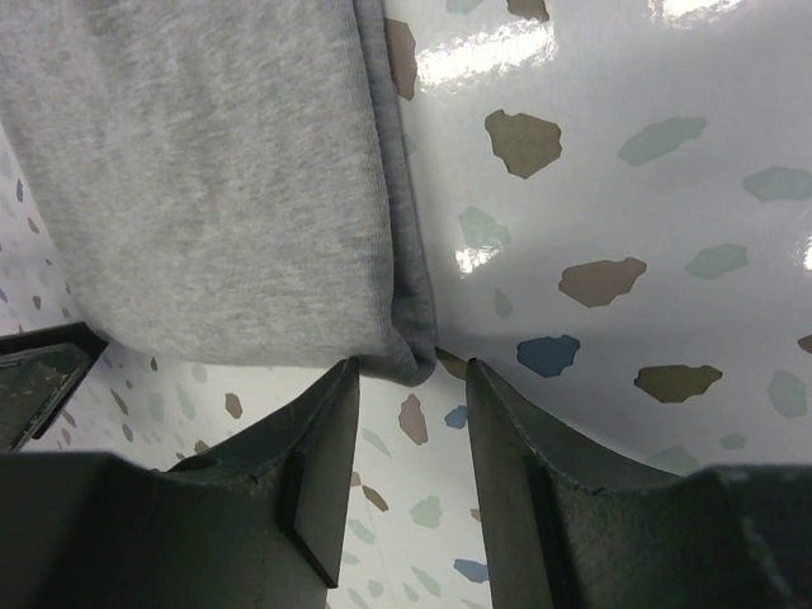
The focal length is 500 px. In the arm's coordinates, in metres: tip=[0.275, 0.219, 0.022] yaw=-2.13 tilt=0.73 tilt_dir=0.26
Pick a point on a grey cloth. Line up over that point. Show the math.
Grey cloth: at (207, 145)
Spot straight below the gripper: (415, 369)
Error right in the picture ~ -0.078 m
Error up in the picture ~ 0.062 m
Picture right, in the arm's axes = (cos(yaw), sin(yaw)) = (cos(-2.13), sin(-2.13)) = (-0.531, -0.848)
Picture up, in the arm's axes = (-sin(yaw), cos(yaw)) = (0.848, -0.531)
Move = error right * picture right + error up * picture up = -0.078 * (-0.531, -0.848) + 0.062 * (0.848, -0.531) = (0.094, 0.033) m
New position = tip + move = (0.275, 0.219) + (0.094, 0.033) = (0.369, 0.252) m
Distance to move = sqrt(0.094**2 + 0.033**2) = 0.100 m
Already lined up (within 0.02 m)? 0.100 >= 0.02, so no
